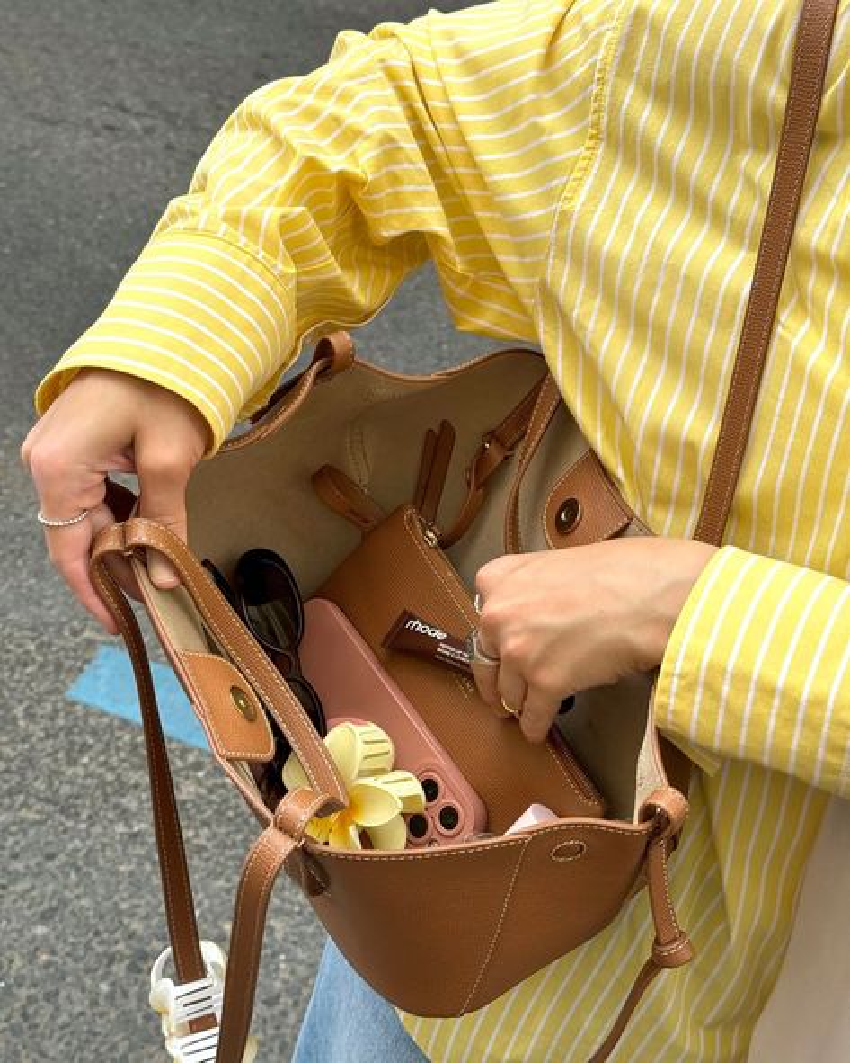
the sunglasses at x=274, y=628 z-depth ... 121.7 cm
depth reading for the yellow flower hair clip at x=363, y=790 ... 104.9 cm
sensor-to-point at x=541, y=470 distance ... 114.6 cm
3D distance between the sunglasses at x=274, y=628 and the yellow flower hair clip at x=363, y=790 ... 19.0 cm
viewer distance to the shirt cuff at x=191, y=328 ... 108.3 cm
